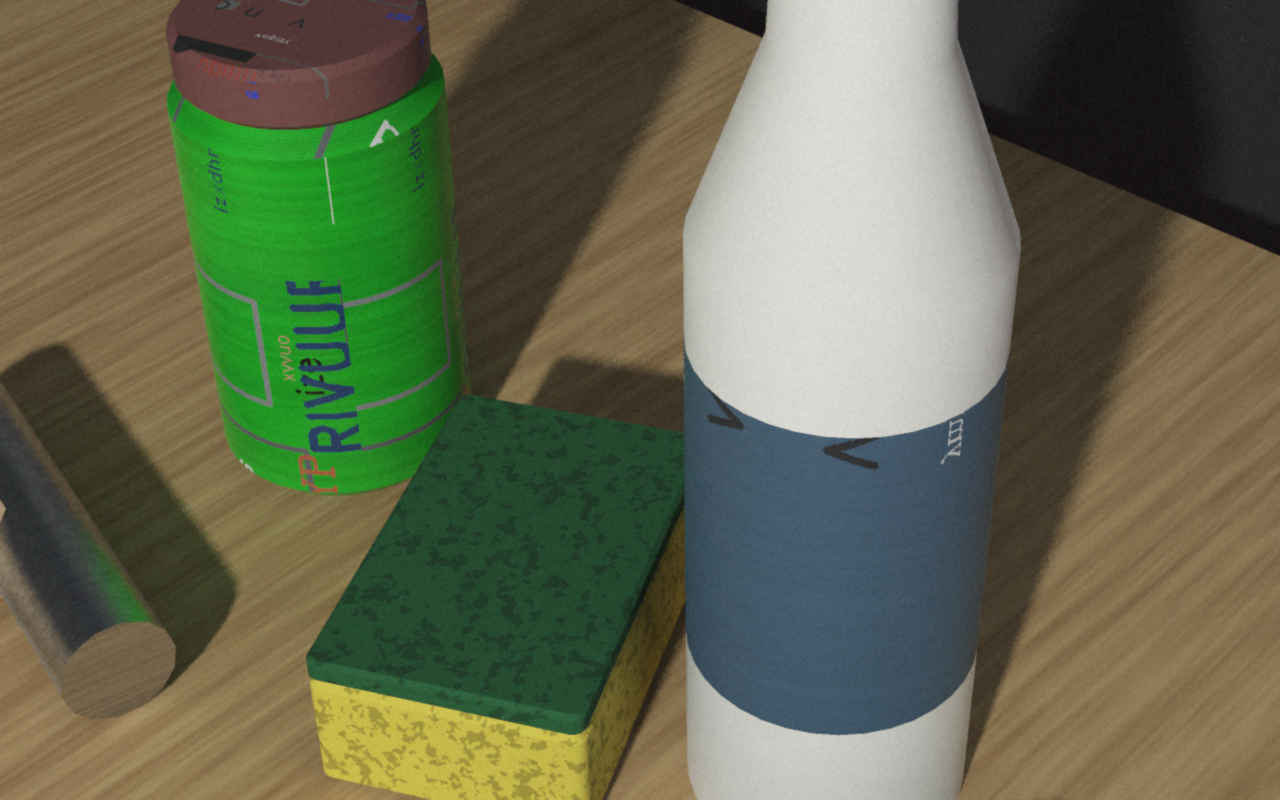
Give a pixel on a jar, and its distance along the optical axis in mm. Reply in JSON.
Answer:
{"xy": [321, 232], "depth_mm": 487}

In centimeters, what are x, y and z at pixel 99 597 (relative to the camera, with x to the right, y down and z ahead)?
(-11.9, 4.4, 47.7)

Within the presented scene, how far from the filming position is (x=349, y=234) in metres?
0.489

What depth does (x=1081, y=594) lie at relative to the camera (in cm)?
51.0

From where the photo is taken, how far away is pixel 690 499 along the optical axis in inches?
16.31

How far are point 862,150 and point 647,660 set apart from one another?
0.165 metres

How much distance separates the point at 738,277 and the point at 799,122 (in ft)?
0.098

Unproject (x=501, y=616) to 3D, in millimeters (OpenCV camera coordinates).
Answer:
(-29, 46, 455)

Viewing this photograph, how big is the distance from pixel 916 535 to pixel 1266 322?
23.9cm

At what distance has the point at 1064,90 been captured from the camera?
2.398 ft

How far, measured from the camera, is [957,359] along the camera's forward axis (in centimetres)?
37.2

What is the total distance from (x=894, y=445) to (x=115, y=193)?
35.2 cm

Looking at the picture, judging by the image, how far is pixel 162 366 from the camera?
0.587m

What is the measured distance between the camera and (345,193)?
1.583 ft

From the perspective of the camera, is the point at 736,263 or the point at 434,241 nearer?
the point at 736,263

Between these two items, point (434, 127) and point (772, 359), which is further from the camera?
point (434, 127)

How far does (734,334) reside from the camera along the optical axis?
1.225 ft

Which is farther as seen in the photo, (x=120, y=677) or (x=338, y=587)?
(x=338, y=587)
